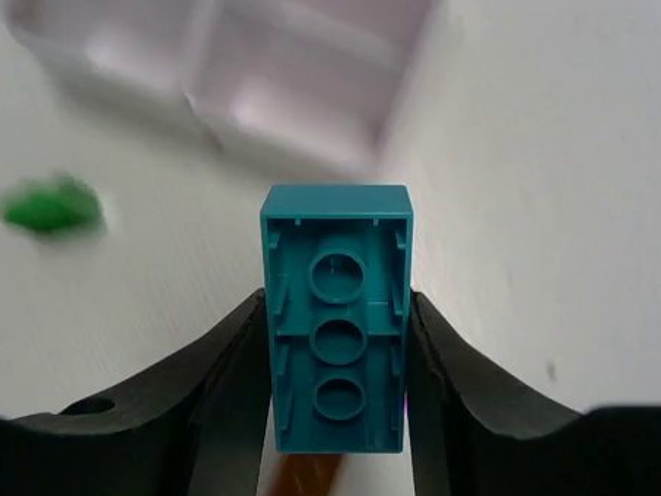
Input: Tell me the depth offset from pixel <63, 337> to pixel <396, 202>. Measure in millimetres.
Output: -204 millimetres
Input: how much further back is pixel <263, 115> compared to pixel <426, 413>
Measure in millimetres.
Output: 247 millimetres
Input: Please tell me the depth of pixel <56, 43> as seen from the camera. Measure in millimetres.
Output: 300 millimetres
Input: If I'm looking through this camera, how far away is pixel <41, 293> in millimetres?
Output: 333 millimetres
